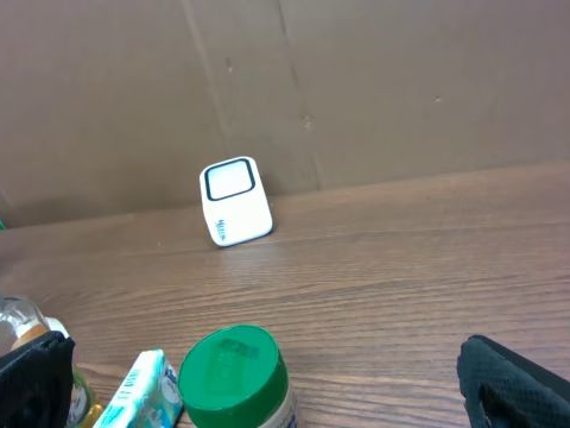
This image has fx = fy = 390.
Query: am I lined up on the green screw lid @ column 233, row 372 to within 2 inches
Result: No.
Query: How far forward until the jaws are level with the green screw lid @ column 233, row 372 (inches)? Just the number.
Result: 3.8
